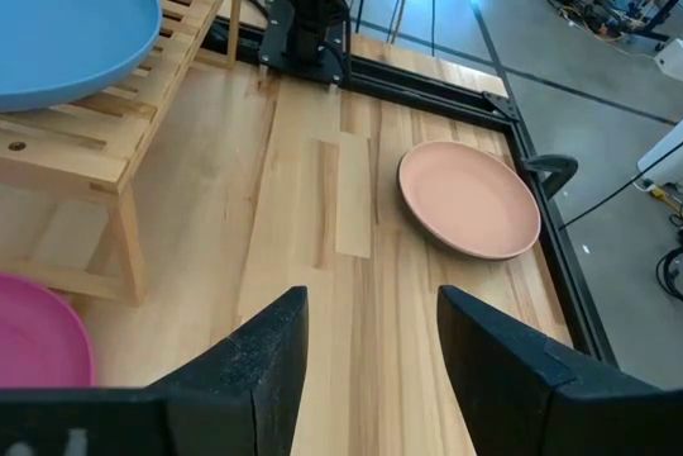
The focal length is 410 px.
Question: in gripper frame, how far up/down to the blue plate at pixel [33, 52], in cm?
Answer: up by 7.1

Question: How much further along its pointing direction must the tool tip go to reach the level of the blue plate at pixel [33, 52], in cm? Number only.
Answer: 18.7

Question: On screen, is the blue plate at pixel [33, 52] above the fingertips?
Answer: yes

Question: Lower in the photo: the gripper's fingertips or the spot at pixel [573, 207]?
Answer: the gripper's fingertips

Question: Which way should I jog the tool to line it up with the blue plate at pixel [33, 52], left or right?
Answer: left

